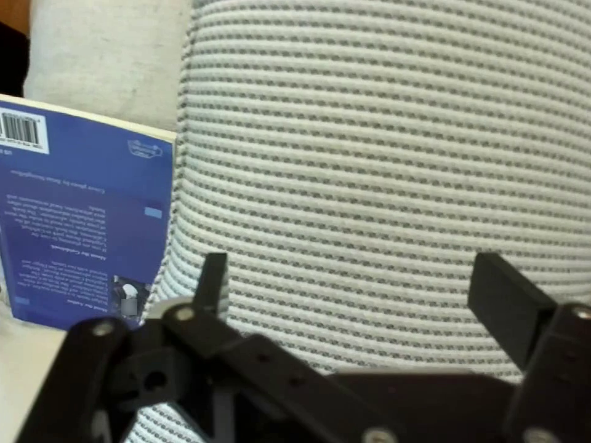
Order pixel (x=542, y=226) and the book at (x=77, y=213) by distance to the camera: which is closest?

pixel (x=542, y=226)

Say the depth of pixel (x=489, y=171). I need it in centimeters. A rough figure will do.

approx. 23 cm

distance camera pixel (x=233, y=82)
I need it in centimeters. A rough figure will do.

approx. 23 cm

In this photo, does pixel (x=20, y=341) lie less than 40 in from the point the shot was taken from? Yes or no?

yes

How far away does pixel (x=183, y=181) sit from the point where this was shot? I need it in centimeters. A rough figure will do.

approx. 27 cm

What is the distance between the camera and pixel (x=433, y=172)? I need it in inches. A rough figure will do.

approx. 9 in

